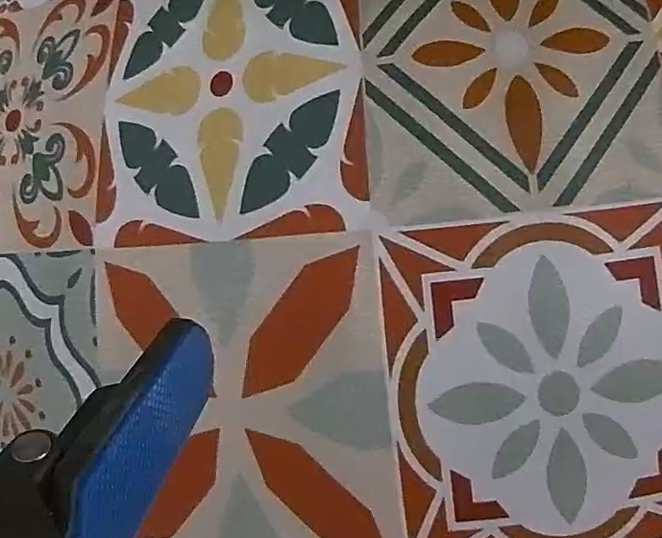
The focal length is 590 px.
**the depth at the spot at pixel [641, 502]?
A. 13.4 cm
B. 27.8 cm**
A

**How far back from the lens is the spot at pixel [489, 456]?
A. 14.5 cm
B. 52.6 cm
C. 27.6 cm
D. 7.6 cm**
A

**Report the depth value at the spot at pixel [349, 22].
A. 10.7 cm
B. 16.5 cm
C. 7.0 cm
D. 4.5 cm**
B

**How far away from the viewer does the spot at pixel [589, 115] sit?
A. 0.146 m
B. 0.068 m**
A

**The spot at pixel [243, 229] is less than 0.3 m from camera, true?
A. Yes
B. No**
A

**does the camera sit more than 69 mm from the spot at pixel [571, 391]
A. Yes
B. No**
A

